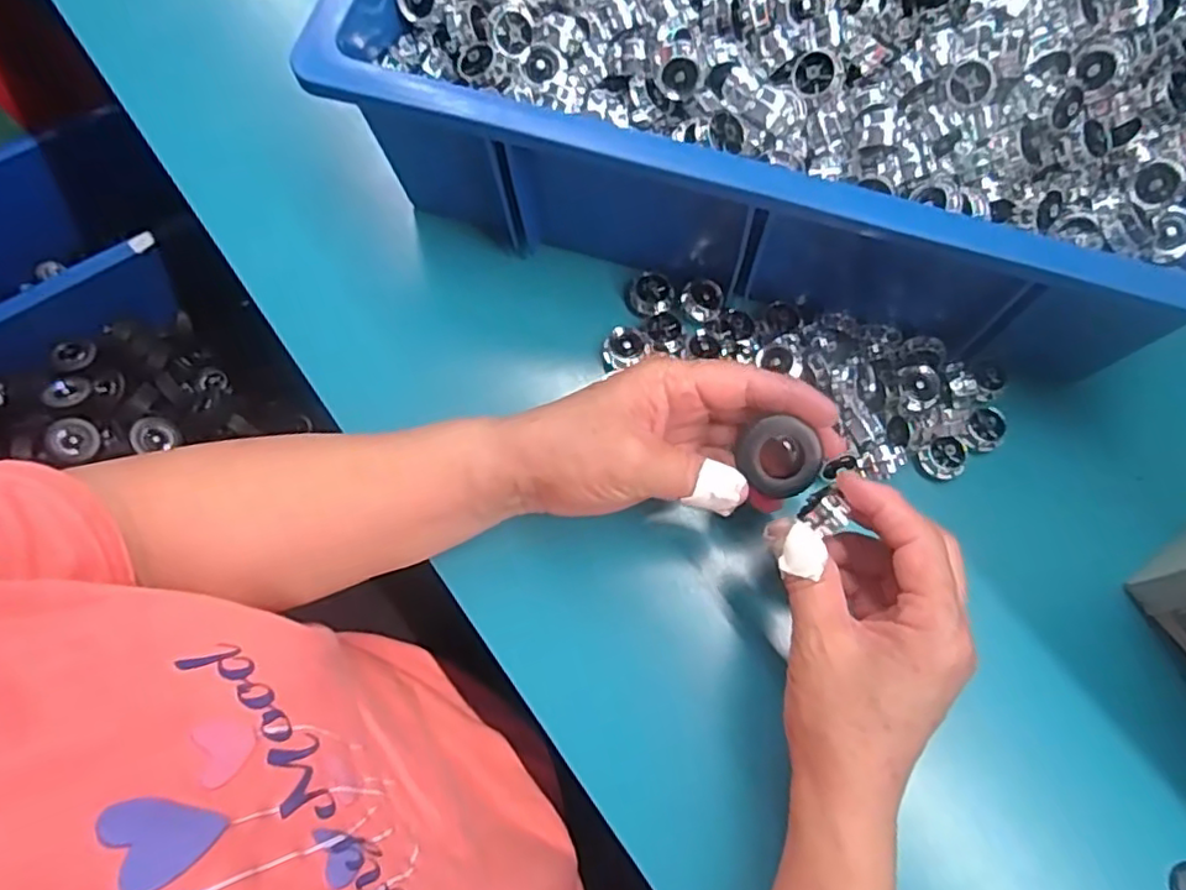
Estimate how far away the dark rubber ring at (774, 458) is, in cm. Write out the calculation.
Opposite edges: (734, 458), (825, 458)
Actual size ≈ 4.1 cm
Size in pixels = 825 − 734 = 91 px
Focal length ≈ 720 px
Distance from the camera = focal length × actual size / size in pixels = 720 × 4.1 / 91 = 32.4 cm
